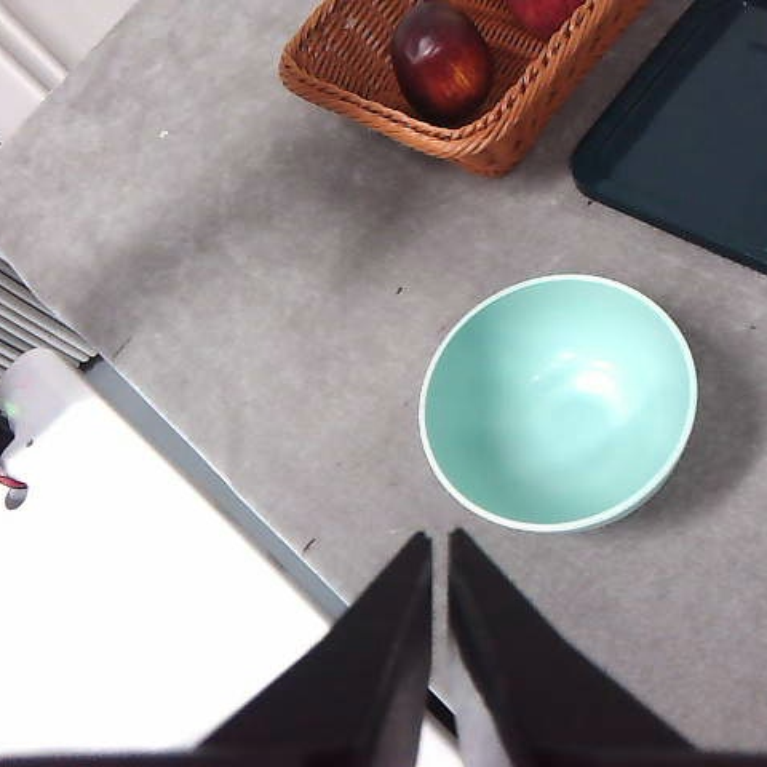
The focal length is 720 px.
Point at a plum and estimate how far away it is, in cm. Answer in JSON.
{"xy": [440, 55], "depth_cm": 41.9}
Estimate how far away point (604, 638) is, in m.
0.314
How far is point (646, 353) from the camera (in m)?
0.344
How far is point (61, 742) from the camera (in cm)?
39.5
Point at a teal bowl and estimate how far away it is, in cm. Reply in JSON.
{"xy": [560, 401], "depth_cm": 36.5}
